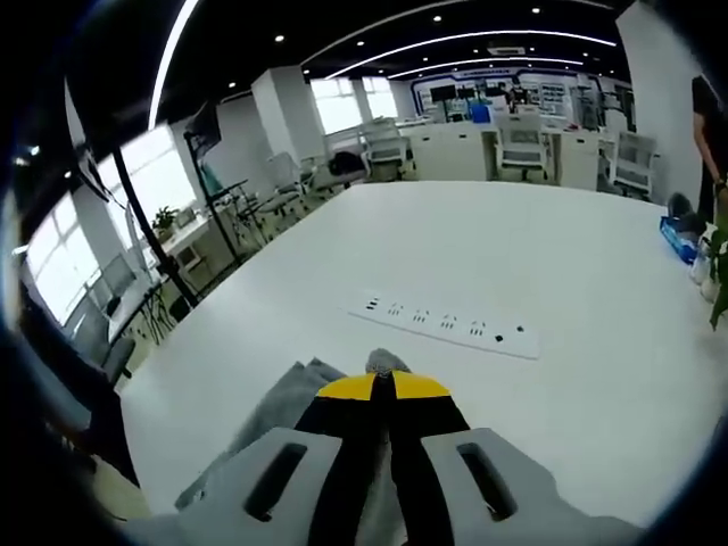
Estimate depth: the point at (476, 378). roughly 237 mm
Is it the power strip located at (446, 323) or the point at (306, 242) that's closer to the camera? the power strip located at (446, 323)
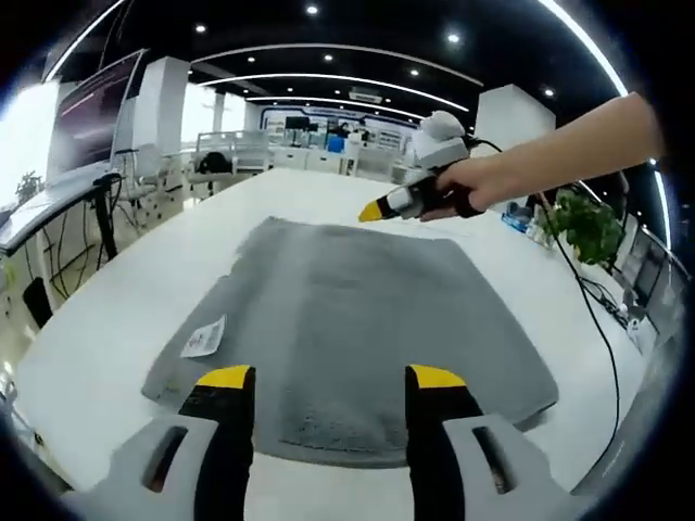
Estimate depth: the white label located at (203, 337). roughly 162 mm
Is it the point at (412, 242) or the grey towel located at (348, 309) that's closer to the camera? the grey towel located at (348, 309)
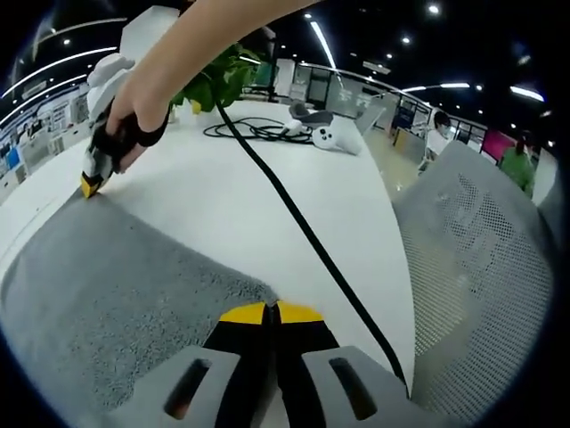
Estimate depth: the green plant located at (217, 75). roughly 395 mm
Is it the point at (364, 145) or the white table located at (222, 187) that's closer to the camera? the white table located at (222, 187)
